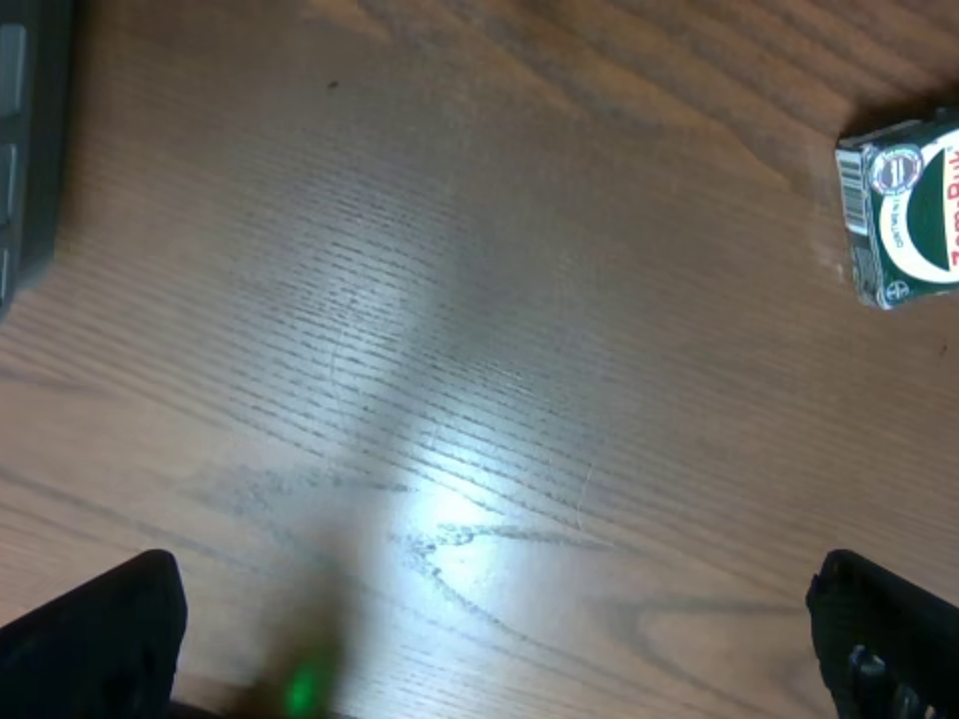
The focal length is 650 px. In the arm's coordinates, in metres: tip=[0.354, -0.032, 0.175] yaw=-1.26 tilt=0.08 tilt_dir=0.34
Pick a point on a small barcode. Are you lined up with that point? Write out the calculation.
Small barcode: pixel (848, 158)
Going straight down, the gripper lands at: (490, 278)
Offset right in the picture ≈ 0.131 m
Offset up in the picture ≈ 0.050 m
Picture right, in the arm's axes = (cos(yaw), sin(yaw)) = (cos(-1.26), sin(-1.26)) = (0.306, -0.952)
Picture up, in the arm's axes = (-sin(yaw), cos(yaw)) = (0.952, 0.306)
Move = offset right * picture right + offset up * picture up = 0.131 * (0.306, -0.952) + 0.050 * (0.952, 0.306) = (0.088, -0.109) m
New position = tip + move = (0.354, -0.032) + (0.088, -0.109) = (0.442, -0.141) m
Length of the move = sqrt(0.088^2 + (-0.109)^2) = 0.140 m
Lined up (within 0.02 m)? 0.140 >= 0.02, so no
